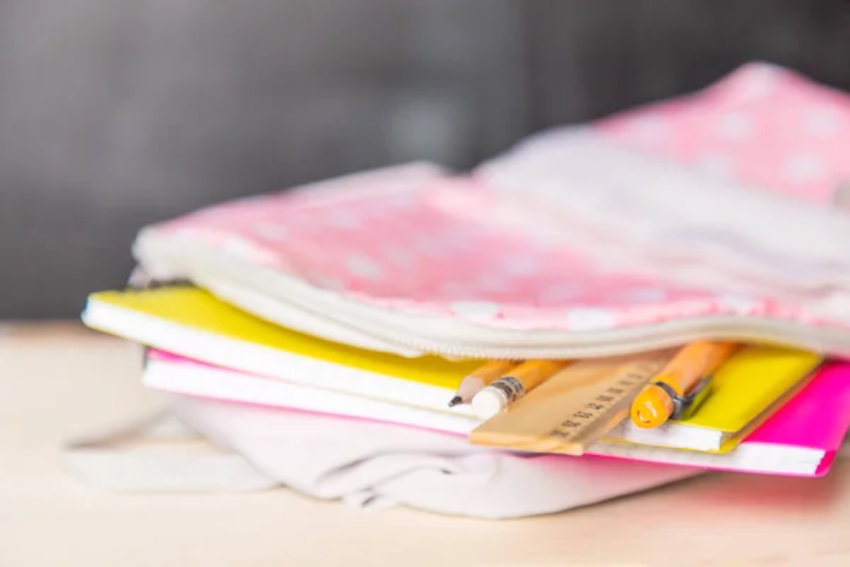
(1) What's the grasp width for the white strap?
Solution: About 21 mm.
(2) How much jaw opening does the pen at pixel (677, 382) require?
Solution: About 9 mm.
